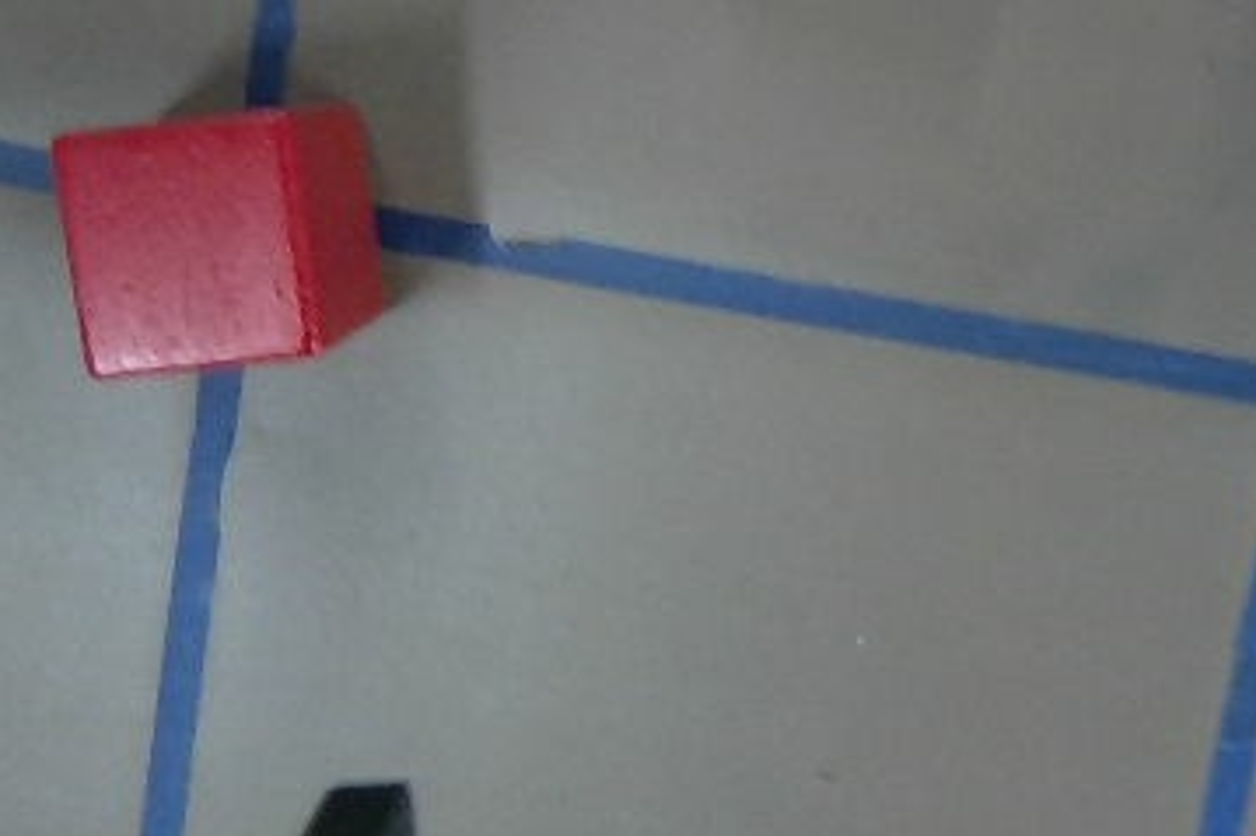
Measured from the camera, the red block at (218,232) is 322 millimetres away.
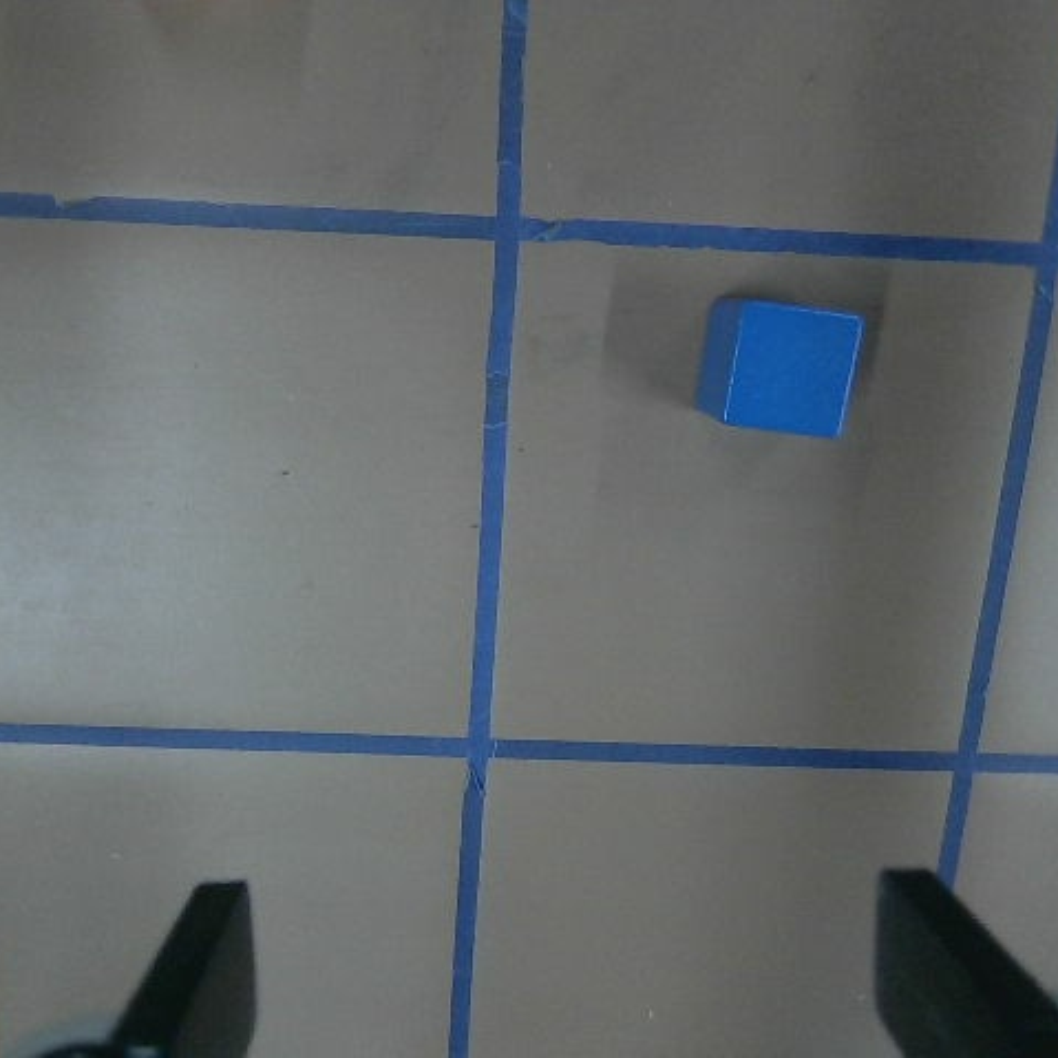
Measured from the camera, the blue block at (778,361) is 406 millimetres away.
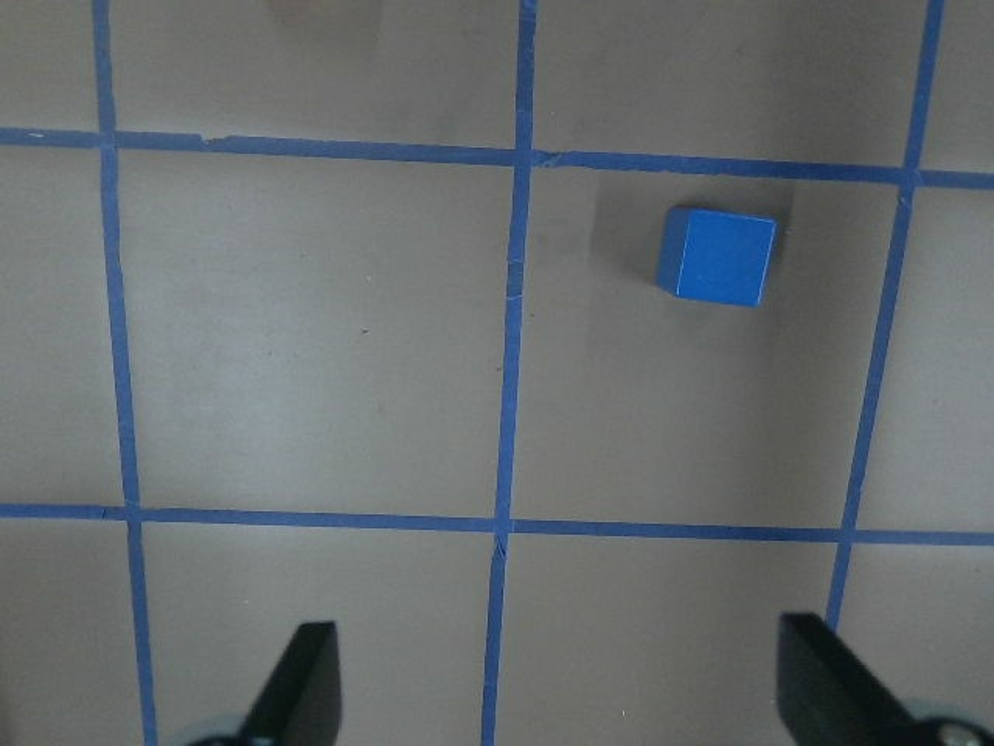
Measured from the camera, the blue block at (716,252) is 402 millimetres away.
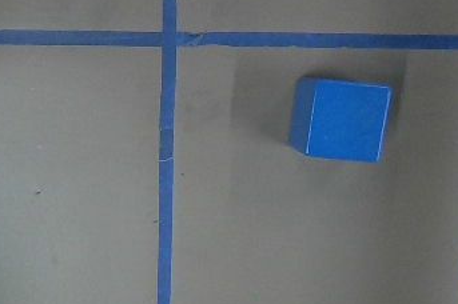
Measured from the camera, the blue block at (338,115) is 397 millimetres away.
